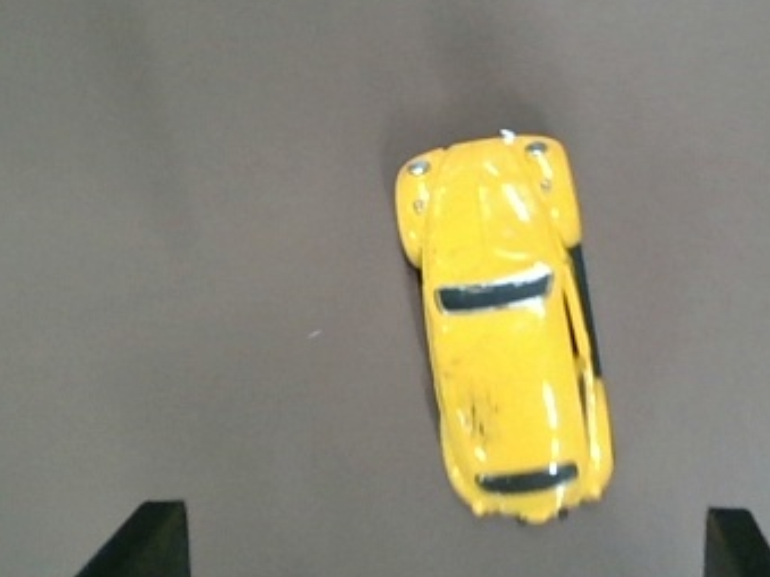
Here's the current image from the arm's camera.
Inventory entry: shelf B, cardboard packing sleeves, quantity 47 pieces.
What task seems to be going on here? The gripper seems to be positioned over a toy car, perhaps to pick it up.
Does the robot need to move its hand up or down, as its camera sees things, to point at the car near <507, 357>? Up, toward the car near <507, 357>.
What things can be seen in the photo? There is a yellow toy car, a plain grey-brown surface, and two dark gripper tips at the bottom edge.
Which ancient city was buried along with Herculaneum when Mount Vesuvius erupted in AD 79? Pompeii
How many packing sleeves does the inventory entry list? The entry lists 47 pieces.
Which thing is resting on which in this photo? A yellow toy car is resting on a plain grey-brown surface.
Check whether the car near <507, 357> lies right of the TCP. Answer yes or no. Yes.
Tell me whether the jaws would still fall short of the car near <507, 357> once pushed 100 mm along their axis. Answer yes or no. No.
